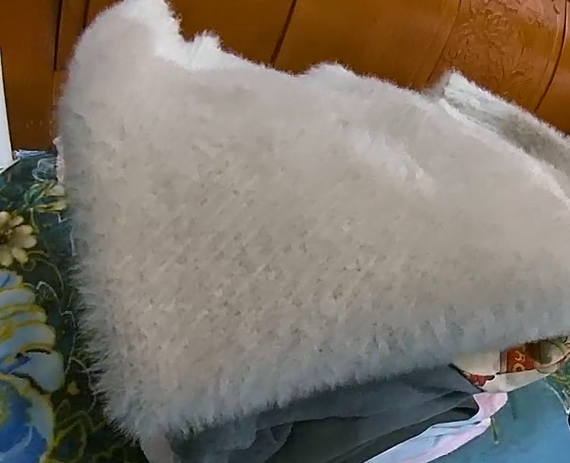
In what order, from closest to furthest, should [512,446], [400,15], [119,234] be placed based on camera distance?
[119,234], [512,446], [400,15]

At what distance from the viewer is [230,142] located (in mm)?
125

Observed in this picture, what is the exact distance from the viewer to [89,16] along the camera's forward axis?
0.46 m

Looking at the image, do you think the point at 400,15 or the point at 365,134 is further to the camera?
the point at 400,15

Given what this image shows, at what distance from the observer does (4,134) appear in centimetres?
45.2

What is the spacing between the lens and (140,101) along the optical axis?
0.13m

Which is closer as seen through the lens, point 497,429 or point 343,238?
point 343,238

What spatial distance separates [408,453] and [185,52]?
294mm

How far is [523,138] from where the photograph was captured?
0.28m

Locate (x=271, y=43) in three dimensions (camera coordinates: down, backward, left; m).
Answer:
(-0.270, -0.596, 0.015)

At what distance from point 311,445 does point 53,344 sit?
238mm

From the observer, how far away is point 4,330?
29.8cm

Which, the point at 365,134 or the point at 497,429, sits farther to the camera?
the point at 497,429

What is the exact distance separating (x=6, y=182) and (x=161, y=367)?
0.47 metres

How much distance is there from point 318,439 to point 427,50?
71.7 cm

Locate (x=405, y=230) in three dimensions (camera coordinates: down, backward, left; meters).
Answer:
(-0.001, -0.125, -0.034)

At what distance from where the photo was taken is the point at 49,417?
25.7 centimetres

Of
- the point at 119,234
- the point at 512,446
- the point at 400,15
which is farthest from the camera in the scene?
the point at 400,15

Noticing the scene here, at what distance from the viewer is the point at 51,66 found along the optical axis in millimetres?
478

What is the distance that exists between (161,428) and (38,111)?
0.54 metres

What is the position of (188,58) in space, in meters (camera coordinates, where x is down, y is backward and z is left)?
(-0.080, -0.189, 0.041)

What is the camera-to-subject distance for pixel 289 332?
0.10 metres

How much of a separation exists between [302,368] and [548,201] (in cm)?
14.0
